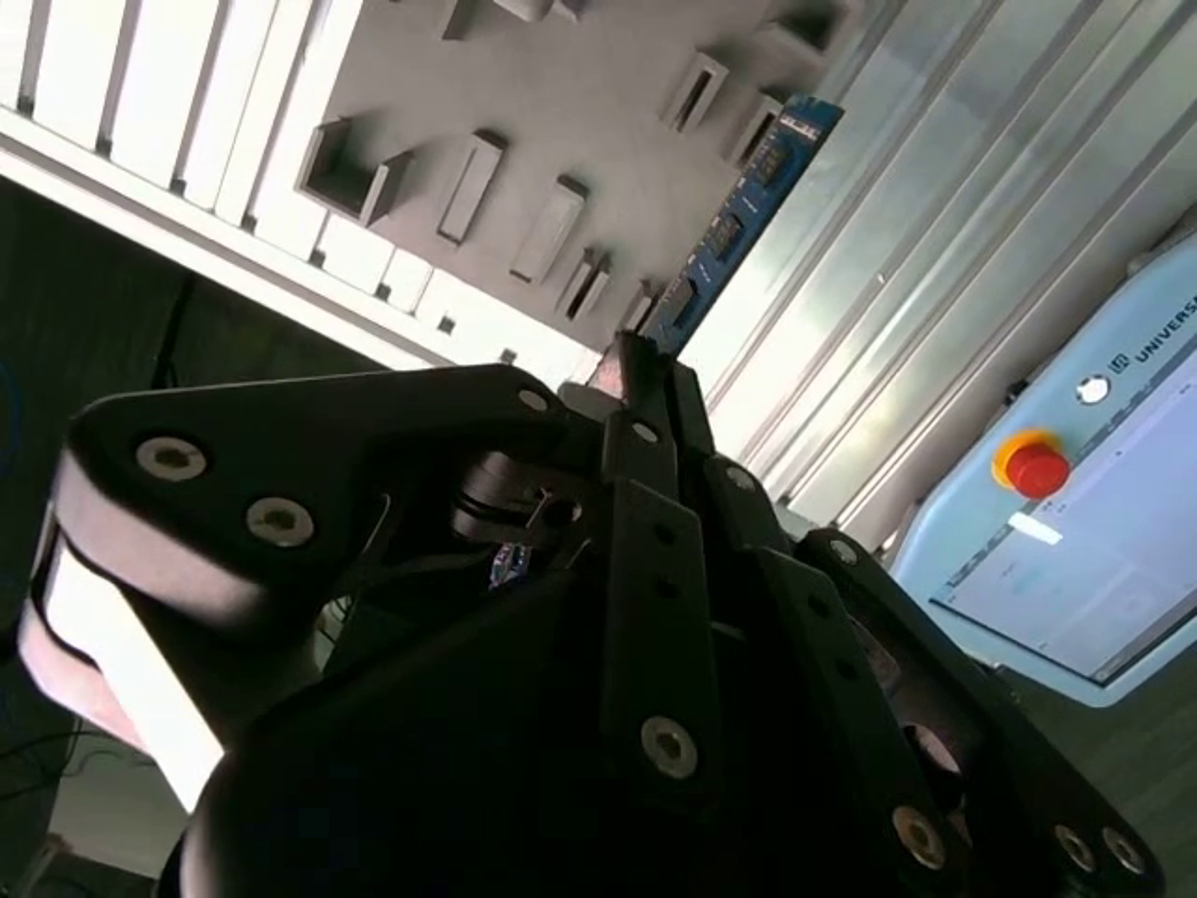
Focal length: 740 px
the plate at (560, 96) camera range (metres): 0.36
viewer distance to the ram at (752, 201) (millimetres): 166
